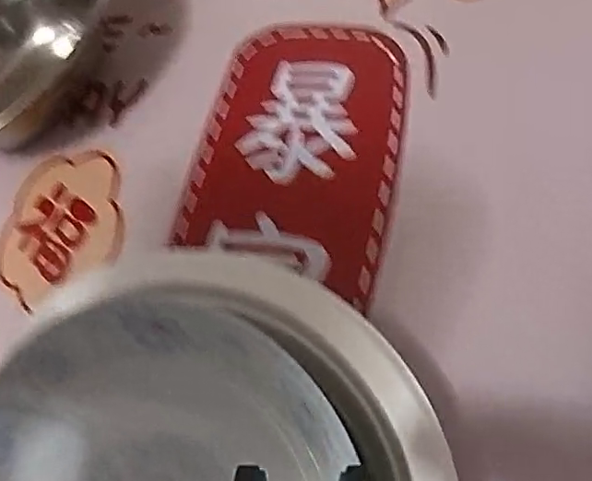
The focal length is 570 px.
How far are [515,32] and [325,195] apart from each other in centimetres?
13.6

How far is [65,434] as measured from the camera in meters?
0.214

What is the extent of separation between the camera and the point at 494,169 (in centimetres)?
23.4

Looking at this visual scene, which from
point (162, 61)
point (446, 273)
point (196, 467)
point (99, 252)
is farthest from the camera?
point (162, 61)

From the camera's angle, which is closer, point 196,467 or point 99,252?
point 196,467

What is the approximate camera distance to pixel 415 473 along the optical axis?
0.173 metres

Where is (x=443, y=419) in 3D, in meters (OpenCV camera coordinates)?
(0.055, 0.065, 0.196)

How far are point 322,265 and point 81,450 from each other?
128 millimetres

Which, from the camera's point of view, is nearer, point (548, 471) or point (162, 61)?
point (548, 471)

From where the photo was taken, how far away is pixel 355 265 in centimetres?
22.9

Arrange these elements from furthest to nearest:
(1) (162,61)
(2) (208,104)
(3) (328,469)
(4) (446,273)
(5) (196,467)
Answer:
(1) (162,61) > (2) (208,104) > (4) (446,273) > (5) (196,467) > (3) (328,469)

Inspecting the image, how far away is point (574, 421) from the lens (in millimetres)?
184

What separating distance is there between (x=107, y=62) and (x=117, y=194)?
102 millimetres

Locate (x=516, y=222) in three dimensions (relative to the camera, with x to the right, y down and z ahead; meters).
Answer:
(0.091, -0.010, 0.222)

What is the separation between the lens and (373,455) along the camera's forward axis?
18.2 centimetres

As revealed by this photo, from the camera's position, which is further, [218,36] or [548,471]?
[218,36]

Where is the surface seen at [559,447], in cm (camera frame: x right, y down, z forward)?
(9.8, 7.3, 18.1)

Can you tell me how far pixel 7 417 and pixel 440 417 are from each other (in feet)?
0.586

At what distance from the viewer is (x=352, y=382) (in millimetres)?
194

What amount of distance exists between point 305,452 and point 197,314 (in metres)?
0.063

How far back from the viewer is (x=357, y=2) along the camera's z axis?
0.963 ft

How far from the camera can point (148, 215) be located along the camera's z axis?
264 mm

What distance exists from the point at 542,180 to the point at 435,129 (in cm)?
5.3
